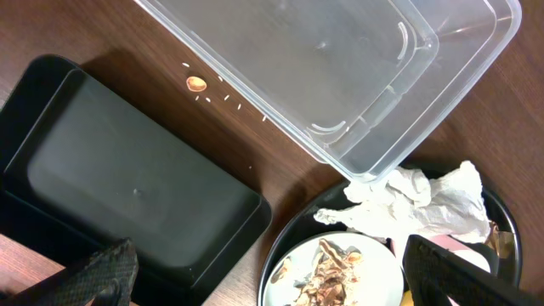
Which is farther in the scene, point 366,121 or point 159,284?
point 159,284

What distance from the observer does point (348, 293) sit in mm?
358

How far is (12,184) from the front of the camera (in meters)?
0.302

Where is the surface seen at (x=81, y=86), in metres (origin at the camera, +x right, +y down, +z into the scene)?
(-0.201, -0.070, 0.285)

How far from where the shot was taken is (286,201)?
13.46 inches

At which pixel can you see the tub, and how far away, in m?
(341, 76), 0.310 m

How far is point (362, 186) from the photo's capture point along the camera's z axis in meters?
0.313

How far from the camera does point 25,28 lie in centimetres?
27.1

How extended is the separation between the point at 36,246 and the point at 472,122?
517 mm

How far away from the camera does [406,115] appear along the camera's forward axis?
0.877 feet

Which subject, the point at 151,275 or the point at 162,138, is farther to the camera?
the point at 151,275

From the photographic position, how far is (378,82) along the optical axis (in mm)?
315

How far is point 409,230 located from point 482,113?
17.5 centimetres

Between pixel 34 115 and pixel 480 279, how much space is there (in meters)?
0.374

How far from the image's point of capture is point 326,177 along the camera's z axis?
1.114ft

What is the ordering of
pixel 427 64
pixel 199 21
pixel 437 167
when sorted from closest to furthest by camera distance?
pixel 199 21
pixel 427 64
pixel 437 167

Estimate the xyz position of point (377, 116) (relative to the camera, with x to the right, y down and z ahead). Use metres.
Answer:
(0.120, -0.043, 0.317)

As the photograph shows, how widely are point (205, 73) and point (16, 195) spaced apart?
0.826ft
